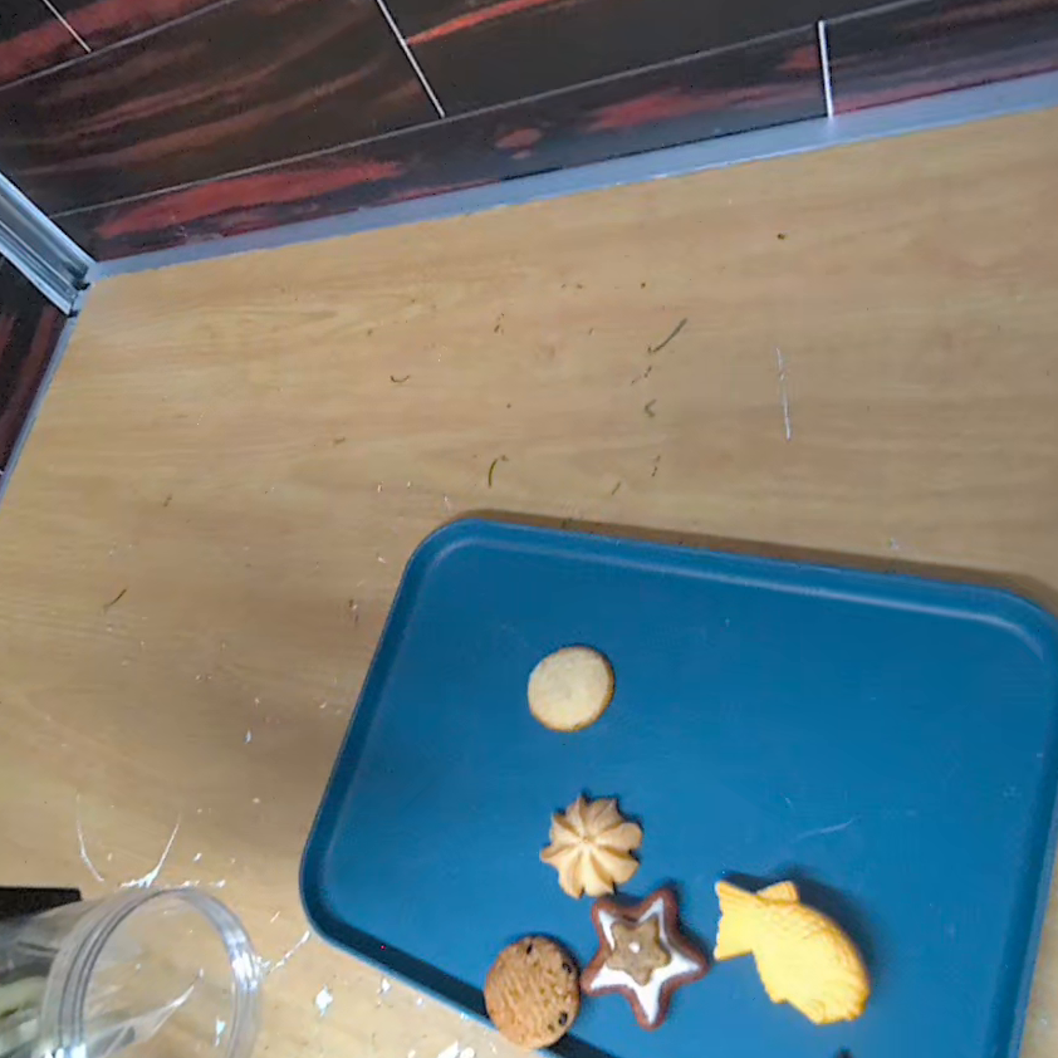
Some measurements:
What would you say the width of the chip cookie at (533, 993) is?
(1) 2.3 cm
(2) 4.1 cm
(2)
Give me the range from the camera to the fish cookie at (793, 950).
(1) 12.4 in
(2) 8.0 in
(1)
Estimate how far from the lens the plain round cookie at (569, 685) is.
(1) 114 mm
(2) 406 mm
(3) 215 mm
(2)
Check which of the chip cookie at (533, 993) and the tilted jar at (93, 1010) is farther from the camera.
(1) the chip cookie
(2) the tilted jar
(1)
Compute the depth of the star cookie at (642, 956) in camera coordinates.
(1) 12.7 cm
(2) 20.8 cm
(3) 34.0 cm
(3)
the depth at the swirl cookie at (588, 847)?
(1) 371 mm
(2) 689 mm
(1)
